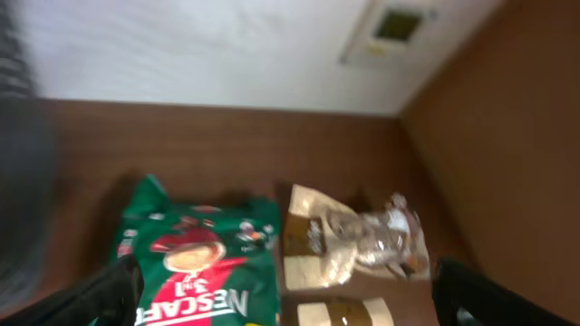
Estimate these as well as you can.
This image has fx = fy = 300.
For this image, determine the depth of the pale snack packets located at <352, 240>.
Answer:
About 0.439 m.
